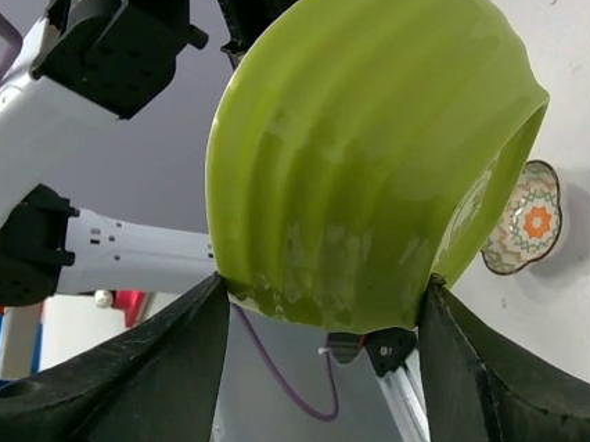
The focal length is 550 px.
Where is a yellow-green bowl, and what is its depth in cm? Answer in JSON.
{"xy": [378, 119], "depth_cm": 10.9}
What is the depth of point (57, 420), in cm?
6.1
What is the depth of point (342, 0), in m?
0.11
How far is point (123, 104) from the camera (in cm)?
31.3
